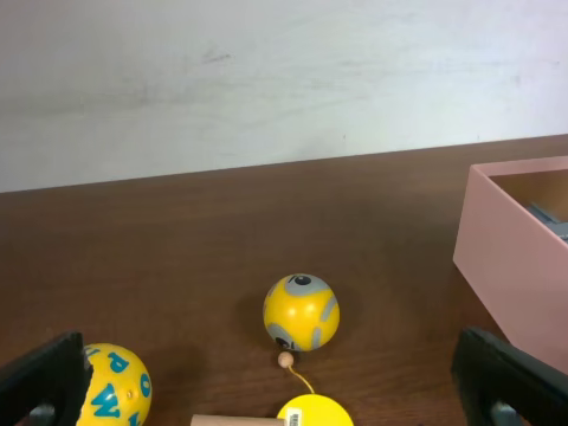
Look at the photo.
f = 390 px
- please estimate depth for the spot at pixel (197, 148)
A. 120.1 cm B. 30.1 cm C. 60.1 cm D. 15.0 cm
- C. 60.1 cm
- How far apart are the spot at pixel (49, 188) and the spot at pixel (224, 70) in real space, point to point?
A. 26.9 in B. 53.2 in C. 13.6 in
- C. 13.6 in
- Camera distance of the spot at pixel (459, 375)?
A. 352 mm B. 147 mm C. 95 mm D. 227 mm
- C. 95 mm
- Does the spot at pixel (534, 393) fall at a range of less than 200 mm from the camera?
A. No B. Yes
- B. Yes
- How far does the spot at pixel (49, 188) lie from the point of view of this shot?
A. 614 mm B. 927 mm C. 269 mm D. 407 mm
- A. 614 mm
